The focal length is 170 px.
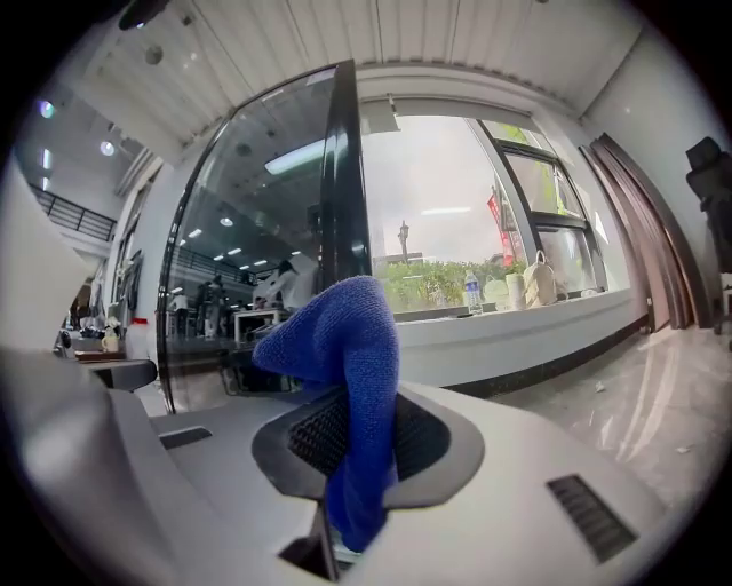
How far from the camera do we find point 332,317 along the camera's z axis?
0.282 ft

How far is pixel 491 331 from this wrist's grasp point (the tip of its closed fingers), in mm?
799

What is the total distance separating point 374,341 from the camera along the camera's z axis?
8.1 cm

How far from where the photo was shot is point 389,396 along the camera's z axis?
7.8 cm

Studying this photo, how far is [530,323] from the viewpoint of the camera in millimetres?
656

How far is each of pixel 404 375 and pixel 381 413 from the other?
2.344 feet

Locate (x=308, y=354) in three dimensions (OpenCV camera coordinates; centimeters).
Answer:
(-3.7, 3.4, 9.4)

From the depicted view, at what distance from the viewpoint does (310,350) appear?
0.094 metres

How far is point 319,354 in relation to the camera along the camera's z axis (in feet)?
0.294

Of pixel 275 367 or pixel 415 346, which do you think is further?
pixel 415 346

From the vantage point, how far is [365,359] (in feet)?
0.262

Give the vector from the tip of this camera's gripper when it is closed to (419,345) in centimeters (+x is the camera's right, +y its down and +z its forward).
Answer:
(21.2, 16.0, 60.7)

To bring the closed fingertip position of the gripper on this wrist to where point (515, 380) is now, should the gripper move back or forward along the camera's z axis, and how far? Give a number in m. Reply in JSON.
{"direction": "forward", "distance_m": 0.540}

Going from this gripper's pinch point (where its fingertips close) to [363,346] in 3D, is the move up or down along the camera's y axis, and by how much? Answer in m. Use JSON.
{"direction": "up", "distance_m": 0.029}

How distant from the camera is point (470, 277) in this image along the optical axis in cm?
79.3

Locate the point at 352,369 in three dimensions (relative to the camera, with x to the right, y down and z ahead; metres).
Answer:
(-0.009, 0.036, 0.081)

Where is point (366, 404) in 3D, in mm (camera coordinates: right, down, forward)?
(-2, 54, 78)

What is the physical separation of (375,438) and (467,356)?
76.5 centimetres

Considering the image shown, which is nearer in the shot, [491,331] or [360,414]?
[360,414]

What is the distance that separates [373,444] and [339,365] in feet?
0.162

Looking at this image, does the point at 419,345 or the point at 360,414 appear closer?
the point at 360,414

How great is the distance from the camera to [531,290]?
775mm

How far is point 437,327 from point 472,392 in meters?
0.361

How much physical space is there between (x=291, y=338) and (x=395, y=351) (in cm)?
5.9

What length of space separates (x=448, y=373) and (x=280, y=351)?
782 millimetres
